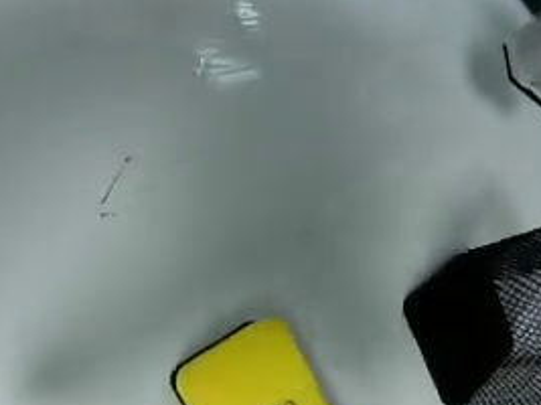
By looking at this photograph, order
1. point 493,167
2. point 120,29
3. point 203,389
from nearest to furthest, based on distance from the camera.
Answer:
1. point 203,389
2. point 120,29
3. point 493,167

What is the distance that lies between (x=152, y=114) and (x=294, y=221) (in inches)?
3.41

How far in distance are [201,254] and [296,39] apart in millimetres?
151

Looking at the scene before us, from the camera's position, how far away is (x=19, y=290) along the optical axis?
154mm

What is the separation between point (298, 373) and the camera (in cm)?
15.8

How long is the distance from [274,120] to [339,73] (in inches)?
2.47

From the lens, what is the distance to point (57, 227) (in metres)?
0.17

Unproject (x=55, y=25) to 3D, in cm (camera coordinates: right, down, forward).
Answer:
(-11.1, -10.8, 20.6)

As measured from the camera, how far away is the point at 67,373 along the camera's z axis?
0.15 metres

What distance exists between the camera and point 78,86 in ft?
0.65

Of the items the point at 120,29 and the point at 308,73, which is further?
the point at 308,73

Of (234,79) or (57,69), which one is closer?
(57,69)

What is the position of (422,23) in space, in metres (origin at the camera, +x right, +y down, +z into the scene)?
(0.127, -0.152, 0.315)

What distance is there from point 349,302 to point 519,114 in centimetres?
25.9

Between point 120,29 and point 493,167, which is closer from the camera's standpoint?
point 120,29

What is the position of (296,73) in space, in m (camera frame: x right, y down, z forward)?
(0.017, -0.076, 0.244)

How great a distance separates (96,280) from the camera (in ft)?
0.55

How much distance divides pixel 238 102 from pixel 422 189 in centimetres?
11.8

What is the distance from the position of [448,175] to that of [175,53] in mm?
178

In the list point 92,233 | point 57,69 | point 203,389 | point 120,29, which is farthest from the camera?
point 120,29

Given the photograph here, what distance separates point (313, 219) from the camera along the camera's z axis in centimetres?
21.3

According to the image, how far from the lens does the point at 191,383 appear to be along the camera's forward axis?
144 mm

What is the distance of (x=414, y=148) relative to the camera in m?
0.26
